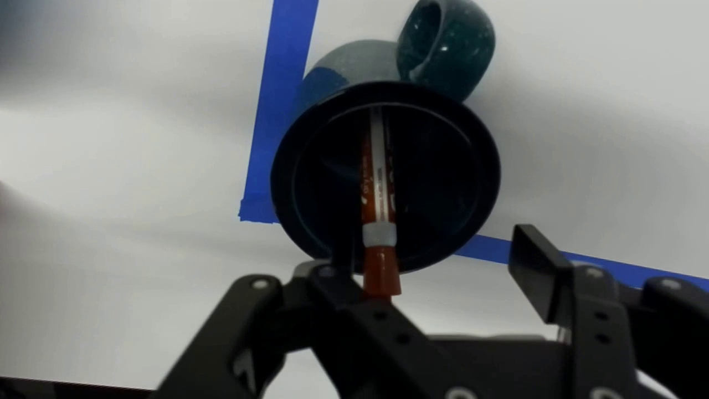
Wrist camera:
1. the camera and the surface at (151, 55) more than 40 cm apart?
No.
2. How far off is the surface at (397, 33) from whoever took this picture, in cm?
Around 23.5 cm.
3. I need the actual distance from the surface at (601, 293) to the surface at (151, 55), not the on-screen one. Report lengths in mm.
Around 248 mm.
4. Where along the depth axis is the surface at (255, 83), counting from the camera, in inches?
Around 9.7 in.
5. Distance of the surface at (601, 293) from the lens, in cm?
Around 11.0 cm.
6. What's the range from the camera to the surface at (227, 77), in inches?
Around 9.6 in.
